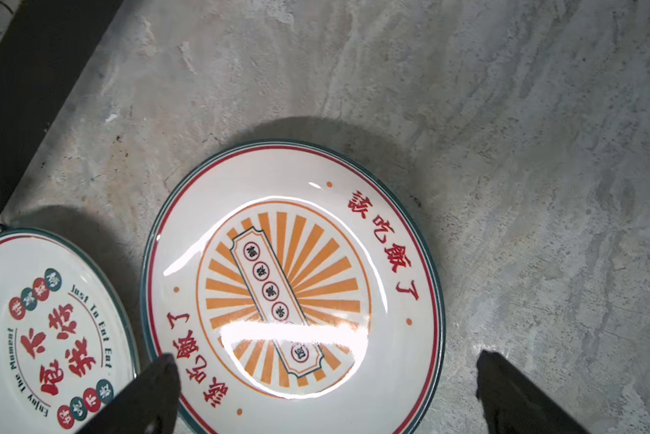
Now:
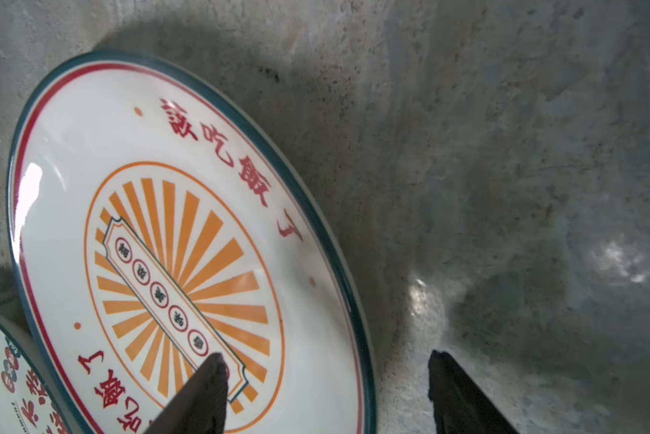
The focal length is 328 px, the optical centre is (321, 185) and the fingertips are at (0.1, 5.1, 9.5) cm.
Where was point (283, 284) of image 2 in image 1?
[381, 316]
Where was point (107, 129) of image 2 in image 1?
[293, 180]
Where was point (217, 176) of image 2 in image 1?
[363, 241]
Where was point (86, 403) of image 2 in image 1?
[163, 349]
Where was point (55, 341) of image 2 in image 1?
[153, 296]
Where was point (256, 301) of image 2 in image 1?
[353, 319]
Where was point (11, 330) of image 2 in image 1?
[100, 273]
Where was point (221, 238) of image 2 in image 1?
[345, 274]
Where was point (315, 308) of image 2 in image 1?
[403, 339]
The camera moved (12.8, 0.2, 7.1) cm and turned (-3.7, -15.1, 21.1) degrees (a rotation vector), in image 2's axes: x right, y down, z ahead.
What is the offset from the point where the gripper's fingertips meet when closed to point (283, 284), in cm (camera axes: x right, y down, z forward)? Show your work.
Match in image 1: (381, 316)
Lens distortion: small
Corrected for the turn = (381, 316) rotated by (3.7, 15.1, -21.1) degrees = (518, 256)
Disparity in x = 518 - 283 = 235 px
Pixels from centre = 518 - 321 = 197 px
Depth = (focal length × move right - pixels from centre × move ahead) / disparity = (328 × 12.8 - 197 × 7.1) / 235 = (4198.4 - 1398.7) / 235 = 2799.7 / 235 = 11.9 cm
Right of the camera ≈ -1.4 cm
Down from the camera ≈ 3.4 cm
From the fingertips = (right, down, depth) - fingertips = (-1.4, 3.4, 11.9) - (0.1, 5.1, 9.5) = (-1.5, -1.7, 2.4) cm
Between the fingers? no
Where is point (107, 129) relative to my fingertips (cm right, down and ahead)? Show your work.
Match in image 1: (293, 180)
Lens distortion: small
Corrected for the turn = (293, 180) rotated by (3.7, 15.1, -21.1) degrees = (374, 154)
Disparity in x = 374 - 107 = 267 px
Pixels from centre = 374 - 321 = 53 px
Depth = (focal length × move right - pixels from centre × move ahead) / disparity = (328 × 12.8 - 53 × 7.1) / 267 = (4198.4 - 376.3) / 267 = 3822.1 / 267 = 14.3 cm
Right of the camera ≈ -9.4 cm
Down from the camera ≈ -2.3 cm
From the fingertips = (right, down, depth) - fingertips = (-9.4, -2.3, 14.3) - (0.1, 5.1, 9.5) = (-9.5, -7.4, 4.8) cm
Between the fingers? no
